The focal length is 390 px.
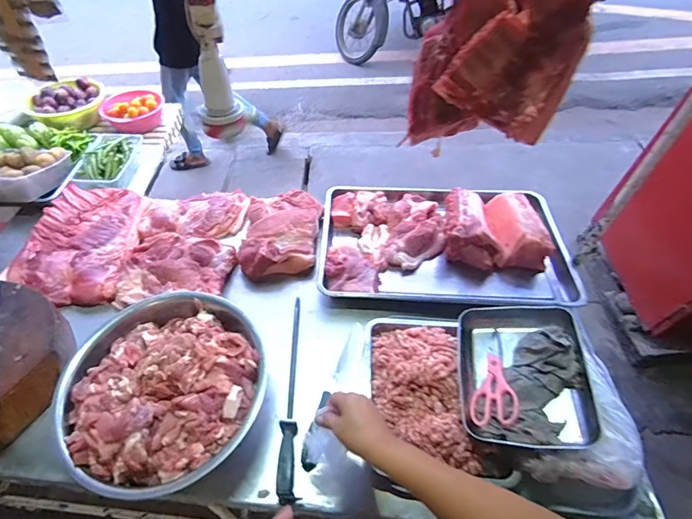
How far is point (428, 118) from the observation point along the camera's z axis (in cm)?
65.6

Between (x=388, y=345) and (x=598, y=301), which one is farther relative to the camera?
(x=598, y=301)

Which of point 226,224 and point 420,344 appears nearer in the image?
point 420,344

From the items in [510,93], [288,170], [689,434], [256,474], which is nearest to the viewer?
[510,93]

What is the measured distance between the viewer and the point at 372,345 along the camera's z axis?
2.760 ft

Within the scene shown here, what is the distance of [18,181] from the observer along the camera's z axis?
1.041 m

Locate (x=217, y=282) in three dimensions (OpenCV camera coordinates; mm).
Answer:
(-307, 55, 906)

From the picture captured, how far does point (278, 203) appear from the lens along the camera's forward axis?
1087 mm

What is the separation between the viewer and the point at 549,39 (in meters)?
0.531

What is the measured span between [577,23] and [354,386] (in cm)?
70.0

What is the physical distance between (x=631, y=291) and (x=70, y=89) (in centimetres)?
245.5

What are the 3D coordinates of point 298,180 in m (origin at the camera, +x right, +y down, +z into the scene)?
(-0.319, -0.517, 2.572)

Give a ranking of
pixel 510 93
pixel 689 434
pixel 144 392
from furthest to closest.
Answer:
pixel 689 434
pixel 144 392
pixel 510 93

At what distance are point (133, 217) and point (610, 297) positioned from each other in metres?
1.856

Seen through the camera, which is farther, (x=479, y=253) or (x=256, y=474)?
(x=479, y=253)

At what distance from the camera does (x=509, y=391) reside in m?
0.714

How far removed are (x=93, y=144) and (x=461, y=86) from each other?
1222 millimetres

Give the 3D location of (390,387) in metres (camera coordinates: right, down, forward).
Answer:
(0.080, 0.242, 0.757)

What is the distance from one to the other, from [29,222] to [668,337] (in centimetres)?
226.4

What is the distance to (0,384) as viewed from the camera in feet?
2.203

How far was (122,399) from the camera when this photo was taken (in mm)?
625

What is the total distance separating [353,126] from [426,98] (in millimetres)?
2314

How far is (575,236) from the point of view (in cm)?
222.8
